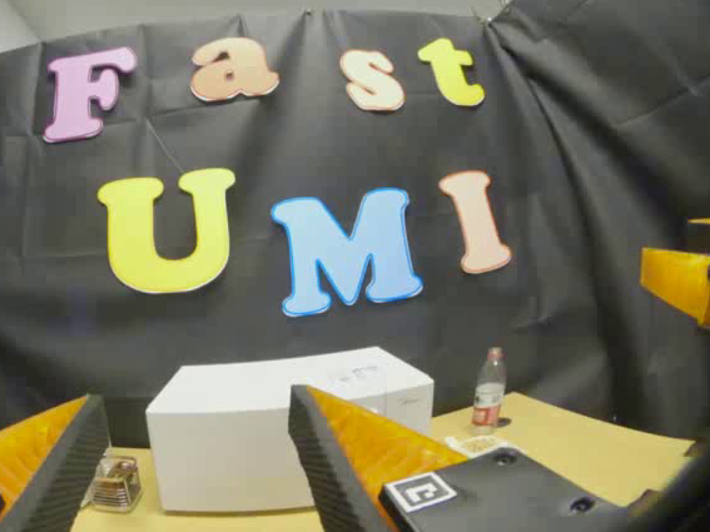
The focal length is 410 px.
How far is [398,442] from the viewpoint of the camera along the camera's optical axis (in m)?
0.116

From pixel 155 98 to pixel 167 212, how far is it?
42.2 cm

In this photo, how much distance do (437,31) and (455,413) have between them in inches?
57.26

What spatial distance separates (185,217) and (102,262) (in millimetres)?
248

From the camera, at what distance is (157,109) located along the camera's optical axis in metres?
0.948

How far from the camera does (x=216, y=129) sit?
38.79 inches

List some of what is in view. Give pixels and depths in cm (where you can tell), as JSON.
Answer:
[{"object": "small glass jar", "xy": [114, 485]}, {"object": "white microwave", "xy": [251, 439], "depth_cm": 54.6}, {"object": "water bottle", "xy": [487, 392]}]

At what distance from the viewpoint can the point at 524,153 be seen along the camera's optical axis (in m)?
1.280

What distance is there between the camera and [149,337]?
840 mm

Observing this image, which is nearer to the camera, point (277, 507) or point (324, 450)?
point (324, 450)

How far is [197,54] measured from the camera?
1.012 m

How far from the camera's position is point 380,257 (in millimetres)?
1049

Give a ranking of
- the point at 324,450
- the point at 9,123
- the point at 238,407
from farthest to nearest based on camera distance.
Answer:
the point at 9,123 → the point at 238,407 → the point at 324,450

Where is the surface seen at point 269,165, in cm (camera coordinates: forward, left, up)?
(100.5, 21.6, 29.8)

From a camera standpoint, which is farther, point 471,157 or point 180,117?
point 471,157

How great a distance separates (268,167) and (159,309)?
0.502m

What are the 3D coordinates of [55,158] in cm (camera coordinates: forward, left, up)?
(82.4, 79.6, 32.9)

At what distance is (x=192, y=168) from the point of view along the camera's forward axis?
94.3 cm
